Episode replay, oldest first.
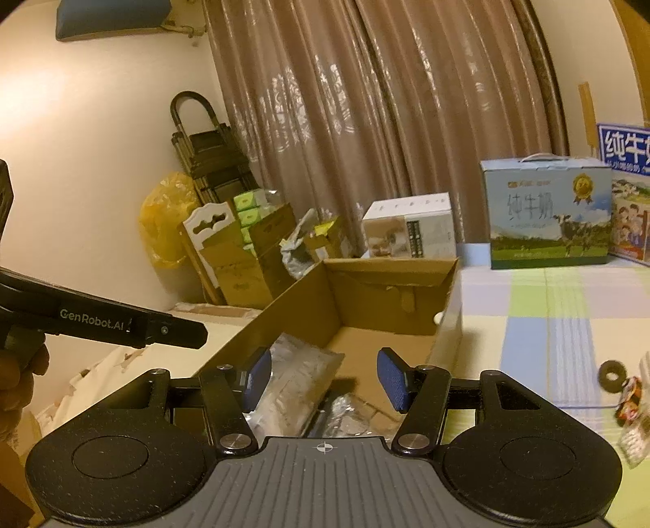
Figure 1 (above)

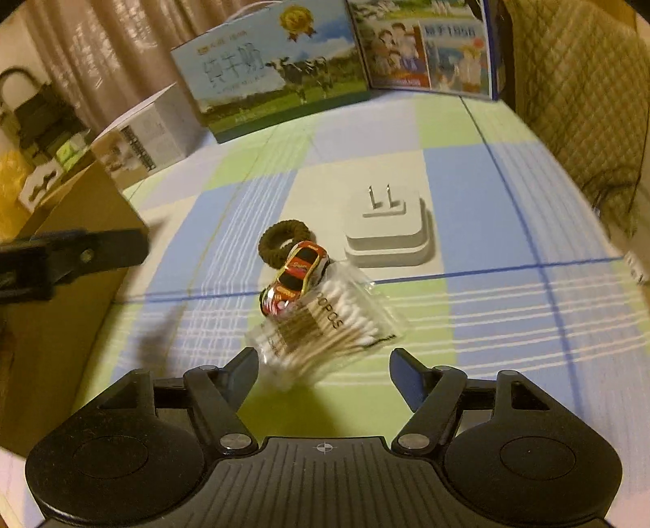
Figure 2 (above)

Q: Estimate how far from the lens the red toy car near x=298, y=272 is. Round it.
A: Approximately 0.21 m.
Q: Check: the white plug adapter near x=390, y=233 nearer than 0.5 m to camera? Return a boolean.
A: True
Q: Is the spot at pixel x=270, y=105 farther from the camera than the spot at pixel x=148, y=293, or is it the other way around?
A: The spot at pixel x=270, y=105.
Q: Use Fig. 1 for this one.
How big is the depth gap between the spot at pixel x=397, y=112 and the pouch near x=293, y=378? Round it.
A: Approximately 0.96 m.
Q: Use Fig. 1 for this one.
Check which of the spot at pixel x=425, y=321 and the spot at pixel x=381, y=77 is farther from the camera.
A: The spot at pixel x=381, y=77.
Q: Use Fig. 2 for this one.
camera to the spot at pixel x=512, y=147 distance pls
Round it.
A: Approximately 0.27 m.
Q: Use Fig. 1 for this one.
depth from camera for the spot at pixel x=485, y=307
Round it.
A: Approximately 0.46 m.
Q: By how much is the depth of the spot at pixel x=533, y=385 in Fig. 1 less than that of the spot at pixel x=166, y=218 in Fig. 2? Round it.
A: 0.08 m.
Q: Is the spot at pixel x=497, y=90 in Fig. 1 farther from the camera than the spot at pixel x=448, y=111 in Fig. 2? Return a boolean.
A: True
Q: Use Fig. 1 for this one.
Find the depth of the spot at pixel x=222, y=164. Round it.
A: Approximately 1.76 m.
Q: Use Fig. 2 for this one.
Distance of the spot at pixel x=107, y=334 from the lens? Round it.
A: Approximately 0.27 m.
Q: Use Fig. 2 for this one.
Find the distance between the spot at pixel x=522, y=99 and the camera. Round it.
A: Approximately 0.38 m.
